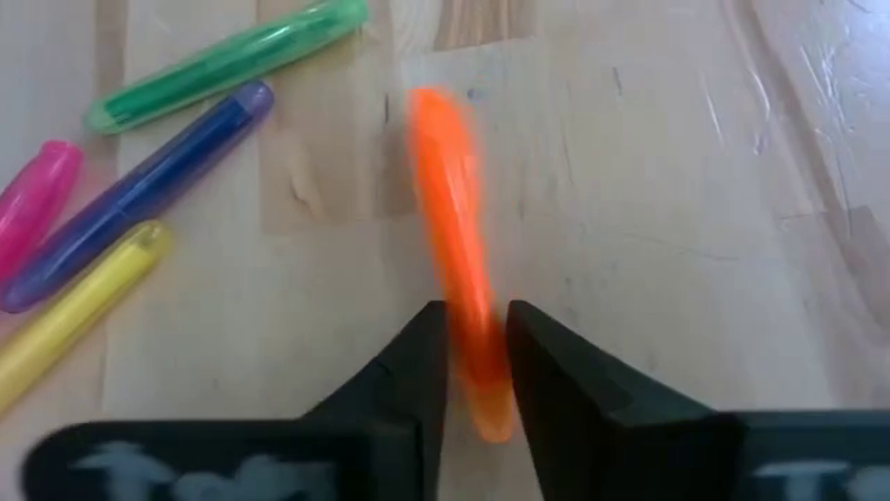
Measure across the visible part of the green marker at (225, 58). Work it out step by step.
Physical span ≈ 1.3 cm
Endpoints: (219, 42), (237, 85)
Span in pixels = √((237 − 219)² + (85 − 42)²) = 47 px
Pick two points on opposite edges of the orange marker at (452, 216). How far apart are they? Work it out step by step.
Physical span ≈ 9.2 cm
Endpoints: (434, 88), (486, 439)
Span in pixels = √((486 − 434)² + (439 − 88)²) = 355 px
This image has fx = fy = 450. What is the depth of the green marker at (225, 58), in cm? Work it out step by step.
Distance from the camera = focal length × physical span ÷ span in pixels = 450 × 1.3 ÷ 47 = 12.4 cm
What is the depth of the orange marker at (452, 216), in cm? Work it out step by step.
Distance from the camera = focal length × physical span ÷ span in pixels = 450 × 9.2 ÷ 355 = 11.7 cm
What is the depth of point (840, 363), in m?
0.101
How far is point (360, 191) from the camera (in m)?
0.122
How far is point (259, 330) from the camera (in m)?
0.115
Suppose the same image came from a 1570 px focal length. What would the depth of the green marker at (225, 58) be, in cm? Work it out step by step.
Distance from the camera = focal length × physical span ÷ span in pixels = 1570 × 1.3 ÷ 47 = 43.4 cm
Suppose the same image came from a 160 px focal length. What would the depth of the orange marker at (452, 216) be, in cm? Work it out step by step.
Distance from the camera = focal length × physical span ÷ span in pixels = 160 × 9.2 ÷ 355 = 4.1 cm
